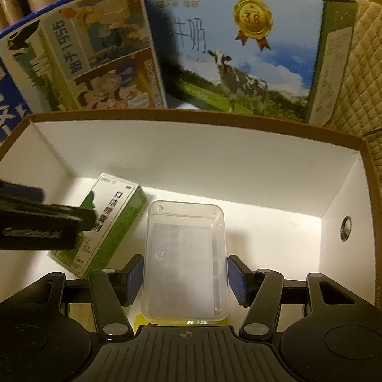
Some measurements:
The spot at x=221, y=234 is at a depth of 140 millimetres.
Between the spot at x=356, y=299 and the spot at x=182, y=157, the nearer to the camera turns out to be the spot at x=356, y=299.
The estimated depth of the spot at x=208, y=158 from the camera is 213 millimetres.
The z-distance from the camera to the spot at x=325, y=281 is 76 millimetres.
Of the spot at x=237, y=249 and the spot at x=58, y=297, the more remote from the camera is the spot at x=237, y=249.
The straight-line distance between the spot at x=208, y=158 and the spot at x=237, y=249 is 92 millimetres.
